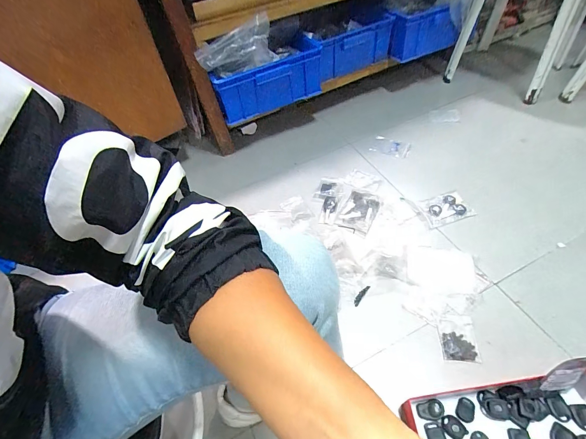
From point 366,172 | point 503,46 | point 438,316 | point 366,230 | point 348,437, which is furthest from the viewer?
point 503,46

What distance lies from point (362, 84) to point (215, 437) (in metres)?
1.15

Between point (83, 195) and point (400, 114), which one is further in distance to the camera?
point (400, 114)

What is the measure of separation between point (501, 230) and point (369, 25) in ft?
2.40

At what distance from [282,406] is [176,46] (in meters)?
0.90

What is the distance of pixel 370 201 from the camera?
840 millimetres

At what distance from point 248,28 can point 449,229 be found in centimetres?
71.7

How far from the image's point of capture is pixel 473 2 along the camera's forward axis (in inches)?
39.72

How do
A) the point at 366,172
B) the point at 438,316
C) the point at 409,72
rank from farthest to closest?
1. the point at 409,72
2. the point at 366,172
3. the point at 438,316

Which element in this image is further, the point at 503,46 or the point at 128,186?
the point at 503,46

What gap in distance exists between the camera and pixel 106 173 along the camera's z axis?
0.17 metres

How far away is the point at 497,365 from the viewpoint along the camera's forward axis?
58.6cm

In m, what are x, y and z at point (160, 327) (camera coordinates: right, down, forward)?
(-0.115, 0.095, 0.268)

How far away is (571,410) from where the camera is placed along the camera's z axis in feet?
1.73

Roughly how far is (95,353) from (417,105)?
1272 mm

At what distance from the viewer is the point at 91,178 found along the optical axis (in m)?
0.17

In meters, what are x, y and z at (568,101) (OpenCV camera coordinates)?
(0.938, -0.402, 1.044)

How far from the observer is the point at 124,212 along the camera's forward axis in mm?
181

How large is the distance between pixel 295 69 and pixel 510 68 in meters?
0.80

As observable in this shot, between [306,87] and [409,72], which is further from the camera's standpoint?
[409,72]

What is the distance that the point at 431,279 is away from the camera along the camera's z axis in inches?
27.71

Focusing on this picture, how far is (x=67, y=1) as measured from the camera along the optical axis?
0.65 m

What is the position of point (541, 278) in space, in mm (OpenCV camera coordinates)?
(556, 133, 686)
